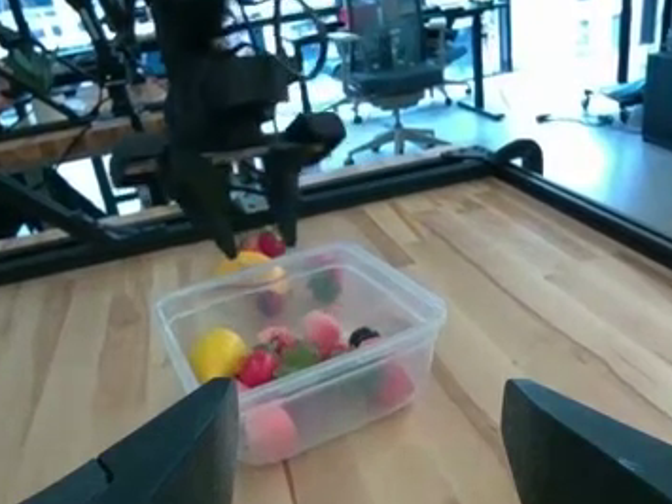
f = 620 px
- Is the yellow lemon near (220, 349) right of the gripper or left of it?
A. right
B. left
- B
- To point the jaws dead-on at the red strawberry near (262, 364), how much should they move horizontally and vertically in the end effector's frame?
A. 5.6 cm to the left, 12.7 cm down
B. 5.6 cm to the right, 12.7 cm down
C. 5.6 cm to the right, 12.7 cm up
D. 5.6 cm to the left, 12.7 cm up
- A
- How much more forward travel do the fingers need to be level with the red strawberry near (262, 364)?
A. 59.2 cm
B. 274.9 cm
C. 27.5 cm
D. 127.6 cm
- C
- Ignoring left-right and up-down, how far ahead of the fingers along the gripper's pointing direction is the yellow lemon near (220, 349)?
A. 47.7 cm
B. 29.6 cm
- B
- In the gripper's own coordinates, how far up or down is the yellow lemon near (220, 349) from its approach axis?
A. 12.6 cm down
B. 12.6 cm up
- A
